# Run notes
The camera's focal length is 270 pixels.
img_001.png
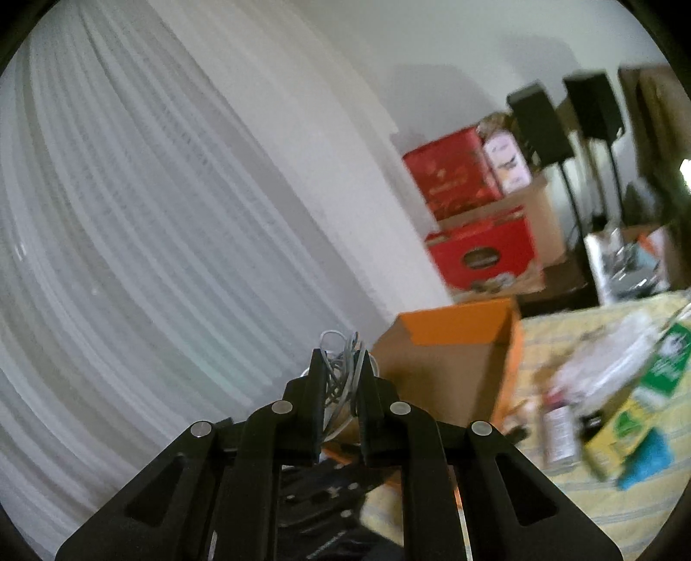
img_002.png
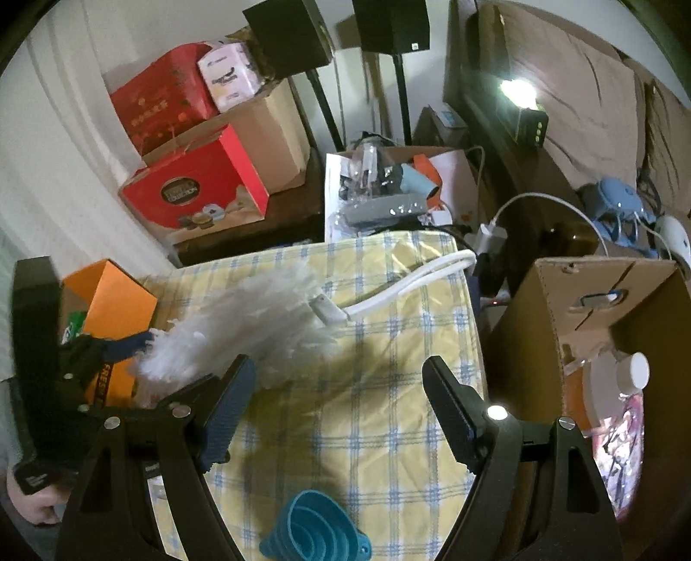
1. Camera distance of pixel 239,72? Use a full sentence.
As far as I can tell, pixel 239,72 is 42 cm from the camera.
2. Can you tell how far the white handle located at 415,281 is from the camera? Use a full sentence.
The camera depth at the white handle located at 415,281 is 23 cm.
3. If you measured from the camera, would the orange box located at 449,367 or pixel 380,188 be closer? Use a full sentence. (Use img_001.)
Of the orange box located at 449,367 and pixel 380,188, the one in front from the camera's view is the orange box located at 449,367.
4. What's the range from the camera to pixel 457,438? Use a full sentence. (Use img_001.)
As far as I can tell, pixel 457,438 is 7 cm from the camera.
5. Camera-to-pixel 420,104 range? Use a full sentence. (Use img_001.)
From where the picture was taken, pixel 420,104 is about 82 cm away.
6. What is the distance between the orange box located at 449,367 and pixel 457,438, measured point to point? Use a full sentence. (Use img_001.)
The vector from the orange box located at 449,367 to pixel 457,438 has a length of 41 cm.
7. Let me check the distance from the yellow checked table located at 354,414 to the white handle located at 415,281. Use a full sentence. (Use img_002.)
Measured point to point, the yellow checked table located at 354,414 and the white handle located at 415,281 are 13 cm apart.
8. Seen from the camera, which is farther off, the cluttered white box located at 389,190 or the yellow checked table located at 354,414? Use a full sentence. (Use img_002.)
Between the cluttered white box located at 389,190 and the yellow checked table located at 354,414, the more distant from the lens is the cluttered white box.
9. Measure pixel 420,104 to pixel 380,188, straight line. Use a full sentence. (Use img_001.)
The real-world distance between pixel 420,104 and pixel 380,188 is approximately 59 cm.
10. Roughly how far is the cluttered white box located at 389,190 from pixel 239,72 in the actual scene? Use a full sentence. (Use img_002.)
The cluttered white box located at 389,190 and pixel 239,72 sit about 44 cm from each other.
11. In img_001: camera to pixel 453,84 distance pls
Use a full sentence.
The depth of pixel 453,84 is 72 cm.
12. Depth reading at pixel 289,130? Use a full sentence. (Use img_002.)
From the lens, pixel 289,130 is about 58 cm away.
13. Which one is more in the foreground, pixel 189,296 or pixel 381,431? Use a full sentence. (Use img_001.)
In the comparison between pixel 189,296 and pixel 381,431, the closer to the camera is pixel 381,431.
